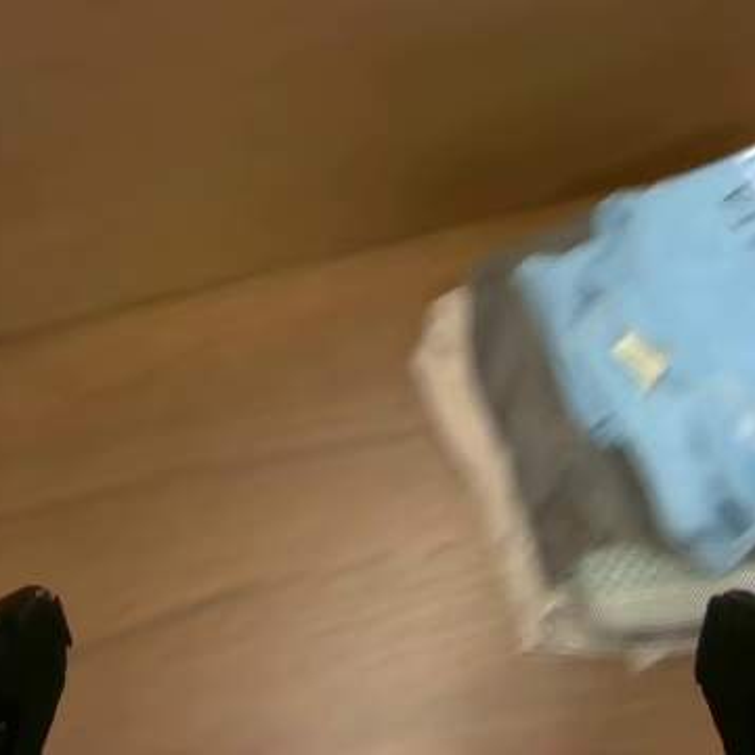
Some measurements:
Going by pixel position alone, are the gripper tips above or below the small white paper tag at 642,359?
below
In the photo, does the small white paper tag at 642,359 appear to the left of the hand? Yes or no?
no
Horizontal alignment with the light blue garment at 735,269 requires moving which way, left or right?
right
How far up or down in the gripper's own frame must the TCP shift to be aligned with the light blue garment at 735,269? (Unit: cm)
down 3.2 centimeters
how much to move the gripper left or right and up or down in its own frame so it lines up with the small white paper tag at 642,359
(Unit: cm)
right 14.2 centimeters; down 7.7 centimeters
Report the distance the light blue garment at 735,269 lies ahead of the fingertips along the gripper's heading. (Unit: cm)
29.6 centimeters
